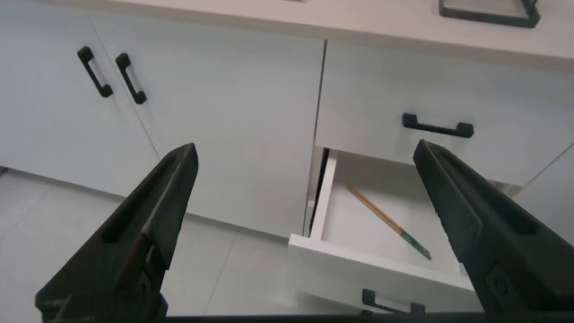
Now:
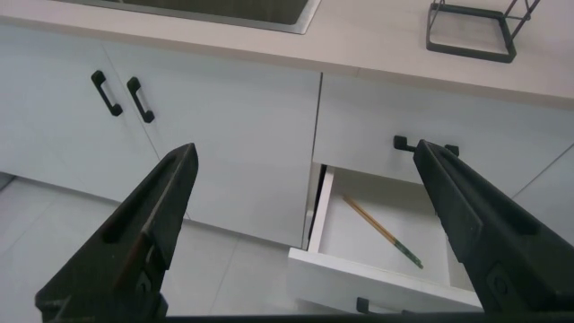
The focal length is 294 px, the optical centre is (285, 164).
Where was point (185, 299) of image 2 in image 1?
[181, 294]
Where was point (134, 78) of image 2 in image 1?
[124, 54]
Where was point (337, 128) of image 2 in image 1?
[342, 106]
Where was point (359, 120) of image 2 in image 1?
[365, 96]
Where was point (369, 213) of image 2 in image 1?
[373, 202]
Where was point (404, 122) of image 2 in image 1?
[413, 96]
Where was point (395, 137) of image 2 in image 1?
[405, 115]
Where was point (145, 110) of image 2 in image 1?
[137, 91]
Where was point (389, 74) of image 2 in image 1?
[400, 38]
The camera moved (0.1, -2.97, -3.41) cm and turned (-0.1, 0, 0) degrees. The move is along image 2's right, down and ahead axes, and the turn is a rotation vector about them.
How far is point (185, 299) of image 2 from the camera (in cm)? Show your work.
Same point in image 1: (181, 294)
Lens distortion: small
Without the rotation = (181, 294) rotated by (0.1, 0, 0) degrees = (181, 293)
Parallax in y = 293 − 299 = -6 px, too small to triangulate
Estimated depth ≈ 86.9 cm
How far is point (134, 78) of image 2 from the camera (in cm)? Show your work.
Same point in image 1: (124, 54)
Lens distortion: small
Without the rotation = (124, 54) rotated by (0.1, 0, 0) degrees = (124, 53)
Parallax in y = 53 − 78 = -25 px
Pixels from centre = 53 − 164 = -111 px
Depth = (focal length × move down − pixels from centre × move ahead) ÷ parallax = (294 × (-2.97) − (-111) × (-3.41)) ÷ (-25) = (-873.18 − 378.51) ÷ (-25) = -1251.69 ÷ (-25) = 50.1 cm
